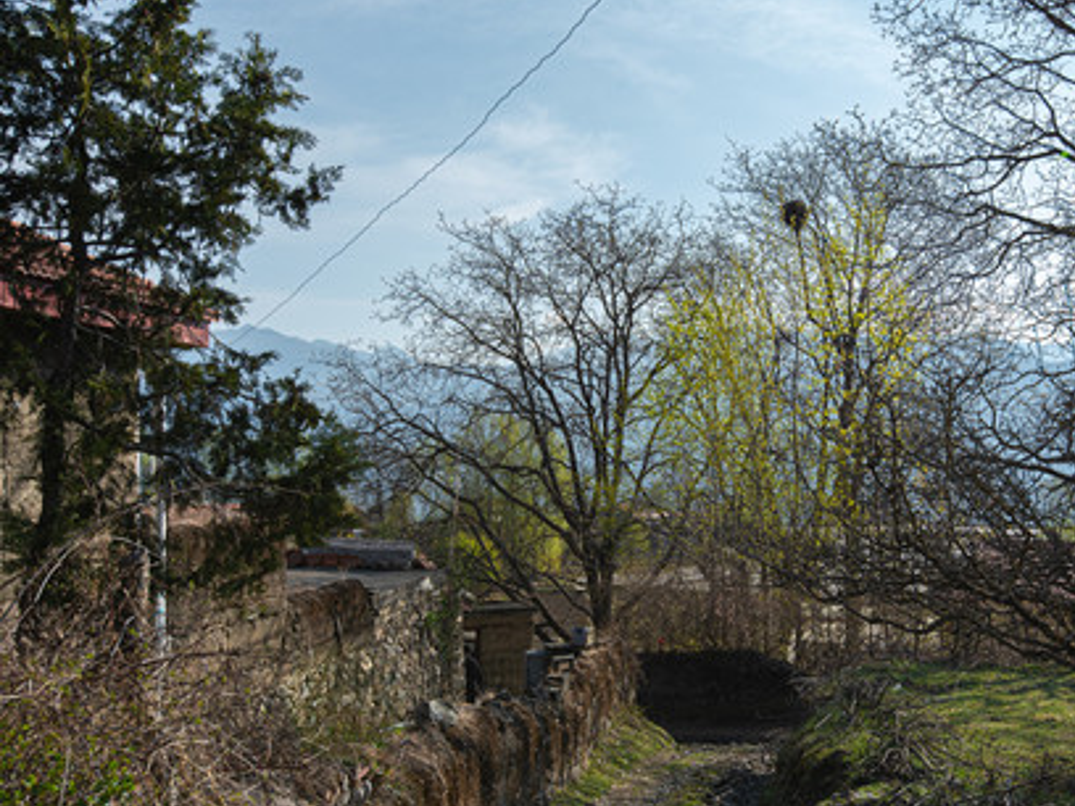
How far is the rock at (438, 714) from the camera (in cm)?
864.8
